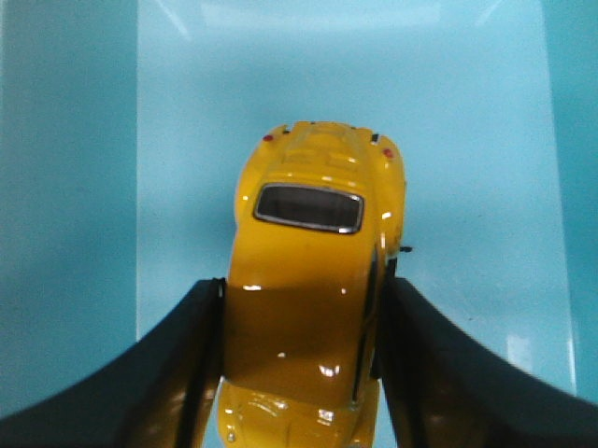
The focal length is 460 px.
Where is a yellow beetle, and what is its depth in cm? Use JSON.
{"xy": [320, 198], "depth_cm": 11.0}
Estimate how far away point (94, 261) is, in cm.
20.1
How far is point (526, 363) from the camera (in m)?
0.230
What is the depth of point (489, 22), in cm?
24.6
